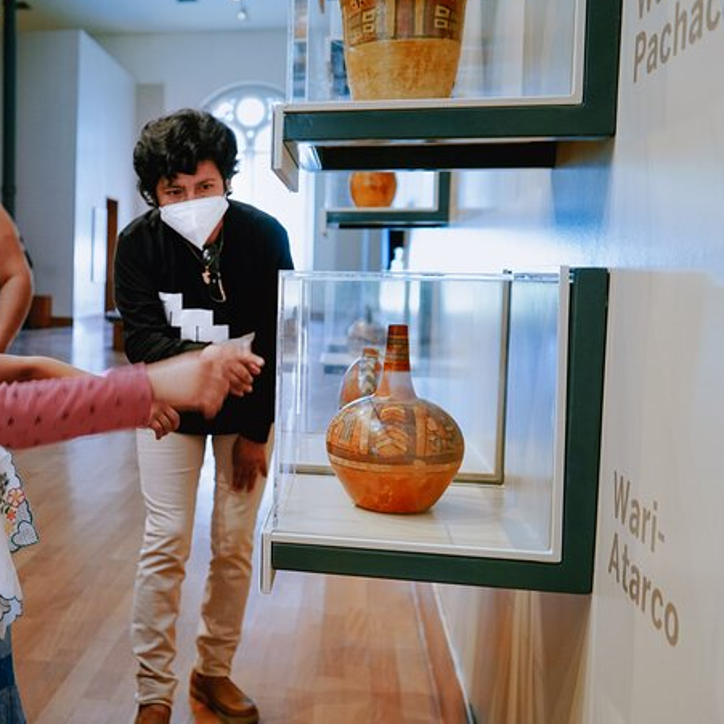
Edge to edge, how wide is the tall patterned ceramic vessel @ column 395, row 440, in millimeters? The tall patterned ceramic vessel @ column 395, row 440: about 192 millimeters.
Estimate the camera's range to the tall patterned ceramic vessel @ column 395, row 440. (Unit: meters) 2.21 meters from the camera.
